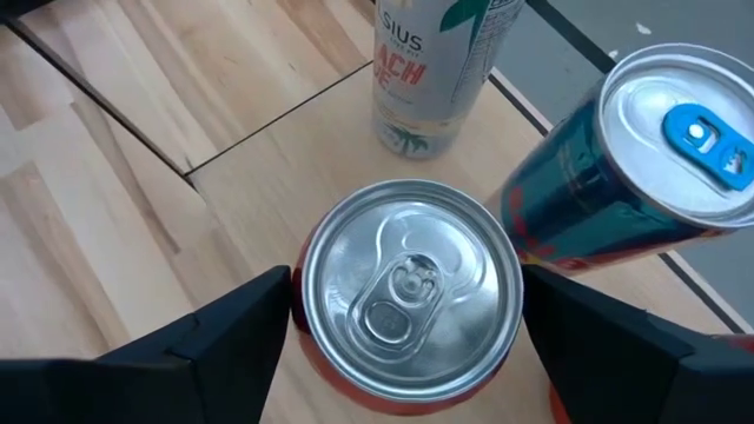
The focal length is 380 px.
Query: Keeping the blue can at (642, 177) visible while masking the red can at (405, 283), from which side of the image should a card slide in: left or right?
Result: left
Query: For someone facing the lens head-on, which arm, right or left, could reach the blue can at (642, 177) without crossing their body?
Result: left
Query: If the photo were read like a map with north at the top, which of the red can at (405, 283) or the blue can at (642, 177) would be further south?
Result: the red can
